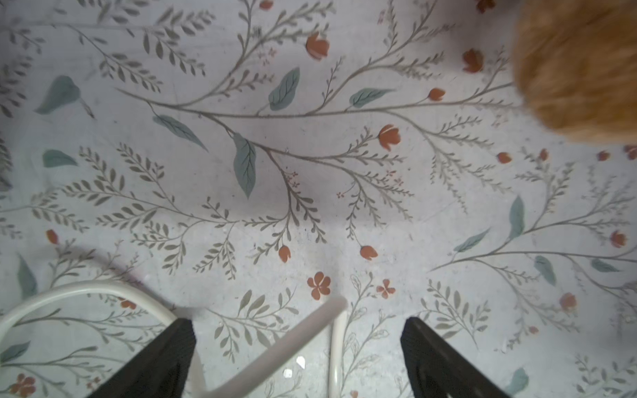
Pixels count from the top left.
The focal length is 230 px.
In camera coordinates, the spot at pixel x=525, y=235 has a depth of 0.16 meters.
In camera coordinates, the spot at pixel x=445, y=31 has a depth of 0.16 meters.
In camera coordinates, the spot at pixel x=328, y=285 has a depth of 0.16 meters.
